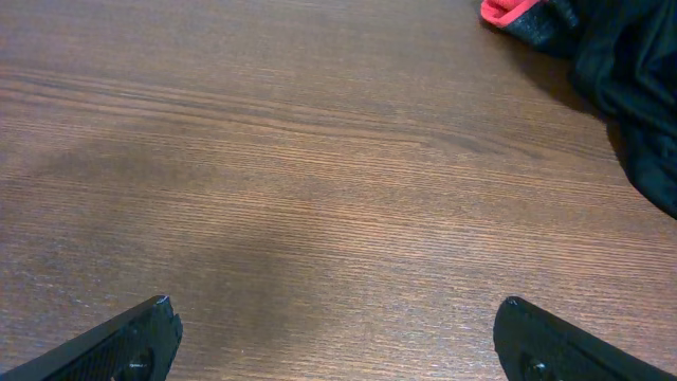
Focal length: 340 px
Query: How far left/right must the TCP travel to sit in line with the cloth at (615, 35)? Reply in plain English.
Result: 226 millimetres to the right or so.
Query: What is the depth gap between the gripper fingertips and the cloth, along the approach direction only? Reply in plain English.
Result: That'd be 234 millimetres.
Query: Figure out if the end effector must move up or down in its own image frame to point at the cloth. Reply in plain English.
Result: Go up to aim at the cloth.
